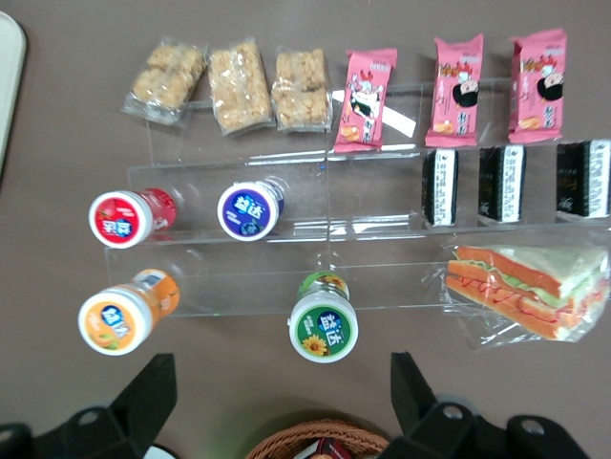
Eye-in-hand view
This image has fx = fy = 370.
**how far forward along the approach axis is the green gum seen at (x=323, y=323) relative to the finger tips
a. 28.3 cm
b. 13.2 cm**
b.

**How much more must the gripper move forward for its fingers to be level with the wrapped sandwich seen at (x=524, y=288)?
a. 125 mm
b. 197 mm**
a.

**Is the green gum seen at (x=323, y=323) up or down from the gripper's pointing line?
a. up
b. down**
b.

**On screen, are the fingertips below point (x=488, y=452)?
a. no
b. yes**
a.

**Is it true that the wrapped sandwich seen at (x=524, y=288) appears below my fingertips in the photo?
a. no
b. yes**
a.

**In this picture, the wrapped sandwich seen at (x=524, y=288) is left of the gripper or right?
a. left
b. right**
b.

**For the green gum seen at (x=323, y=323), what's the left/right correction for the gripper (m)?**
right 0.020 m

